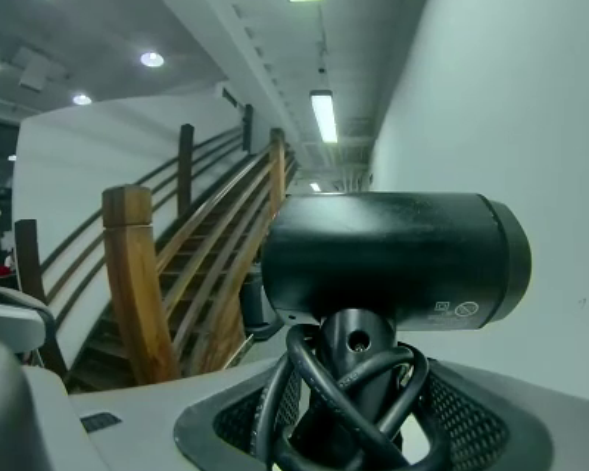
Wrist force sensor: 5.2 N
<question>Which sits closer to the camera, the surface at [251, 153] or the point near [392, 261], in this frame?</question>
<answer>The point near [392, 261].</answer>
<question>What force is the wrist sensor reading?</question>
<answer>5.2 N</answer>
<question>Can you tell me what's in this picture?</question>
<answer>A black cylindrical device with a cable coiled around its stand sits in the foreground of an indoor space, with a wooden-railed staircase to the left and a plain pale wall to the right.</answer>
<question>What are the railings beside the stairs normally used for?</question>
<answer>They give people something to hold and keep them from falling off the stairs.</answer>
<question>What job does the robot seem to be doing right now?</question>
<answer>No clear task can be made out, as nothing is visibly being gripped or moved.</answer>
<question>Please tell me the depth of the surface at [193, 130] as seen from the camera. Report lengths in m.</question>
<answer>Roughly 3.20 meters.</answer>
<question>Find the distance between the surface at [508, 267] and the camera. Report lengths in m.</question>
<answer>Roughly 0.06 meters.</answer>
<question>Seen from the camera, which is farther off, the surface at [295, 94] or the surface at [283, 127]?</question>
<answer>The surface at [283, 127].</answer>
